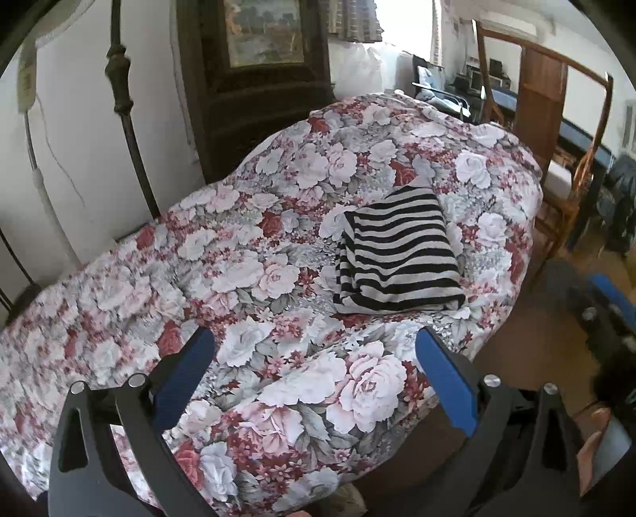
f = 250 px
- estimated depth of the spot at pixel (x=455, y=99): 117.9 cm.
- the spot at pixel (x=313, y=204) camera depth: 53.5 cm.
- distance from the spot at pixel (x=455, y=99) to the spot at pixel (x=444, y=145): 134.2 cm.
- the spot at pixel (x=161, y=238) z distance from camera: 48.6 cm.
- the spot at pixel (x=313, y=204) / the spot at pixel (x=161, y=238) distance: 36.0 cm.
